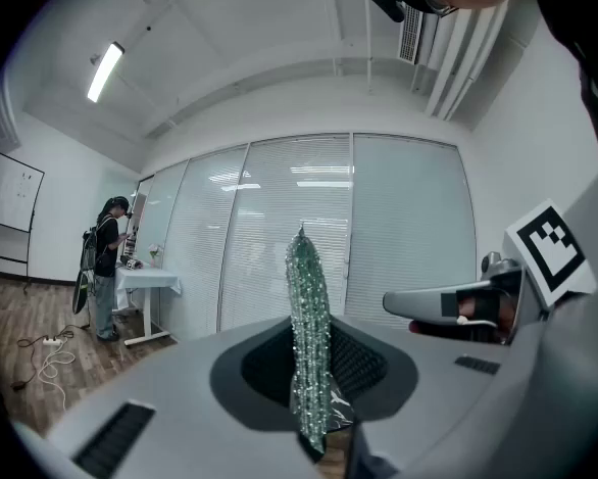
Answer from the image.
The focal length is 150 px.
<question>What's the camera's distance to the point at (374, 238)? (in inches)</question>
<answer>40.1 in</answer>
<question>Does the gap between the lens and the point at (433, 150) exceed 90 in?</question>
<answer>no</answer>
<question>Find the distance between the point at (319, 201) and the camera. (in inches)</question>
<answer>46.5 in</answer>
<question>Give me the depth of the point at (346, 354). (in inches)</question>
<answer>2.8 in</answer>
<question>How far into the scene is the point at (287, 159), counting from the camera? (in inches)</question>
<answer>52.4 in</answer>
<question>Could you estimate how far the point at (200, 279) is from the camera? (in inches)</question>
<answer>53.9 in</answer>
